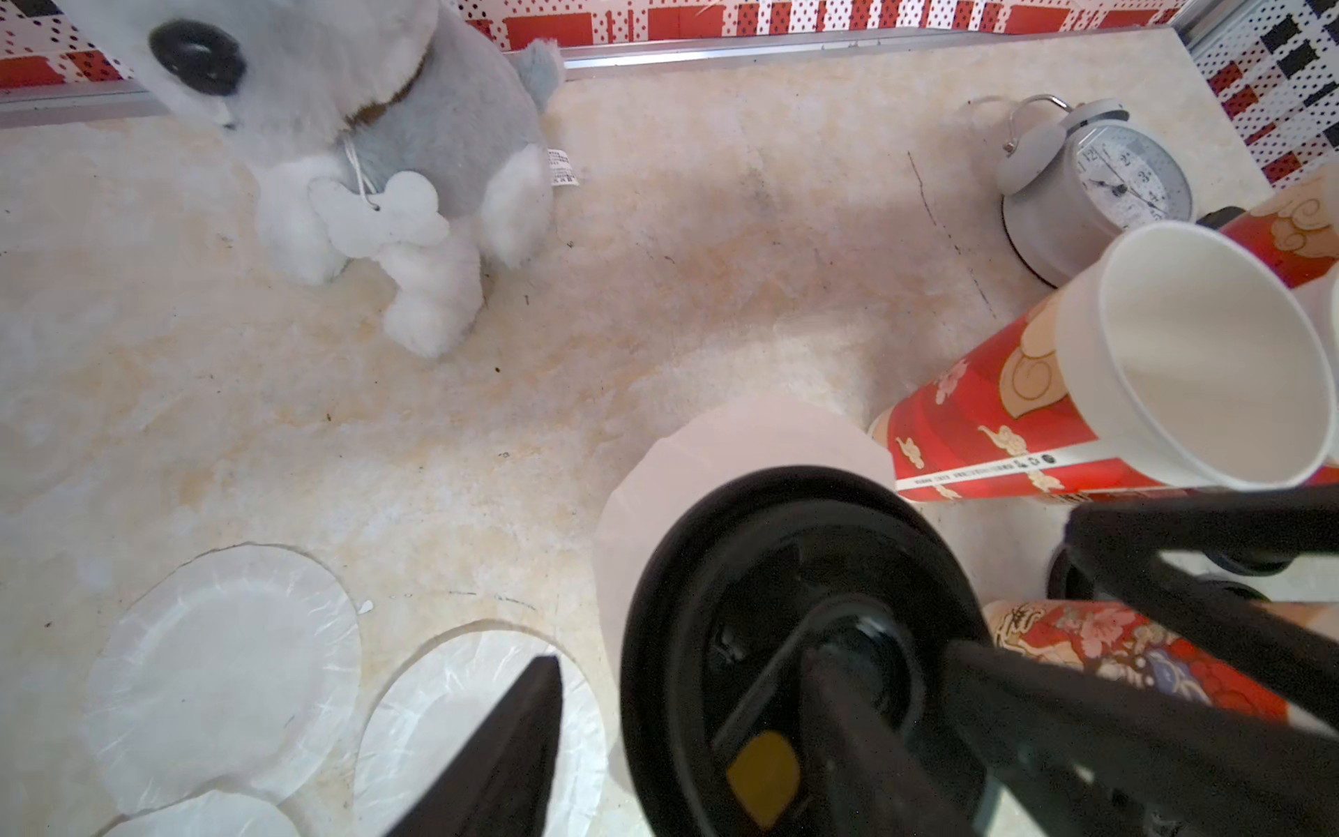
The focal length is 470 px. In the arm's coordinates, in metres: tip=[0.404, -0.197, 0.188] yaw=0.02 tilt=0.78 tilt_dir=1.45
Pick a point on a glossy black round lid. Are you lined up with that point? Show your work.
Glossy black round lid: pixel (696, 579)
Spot straight below the gripper: (677, 679)
Error right in the picture ≈ 0.003 m
Error up in the picture ≈ 0.018 m
Picture right, in the arm's axes = (cos(yaw), sin(yaw)) = (cos(0.02), sin(0.02)) = (1.000, 0.020)
Picture up, in the arm's axes = (-sin(yaw), cos(yaw)) = (-0.020, 1.000)
Move = error right × picture right + error up × picture up = 0.003 × (1.000, 0.020) + 0.018 × (-0.020, 1.000) = (0.003, 0.018) m
Goal = tip + move = (0.404, -0.197) + (0.003, 0.018) = (0.407, -0.179) m
Distance to move = √(0.003² + 0.018²) = 0.018 m
Lined up (within 0.02 m)? 0.018 < 0.02, so yes
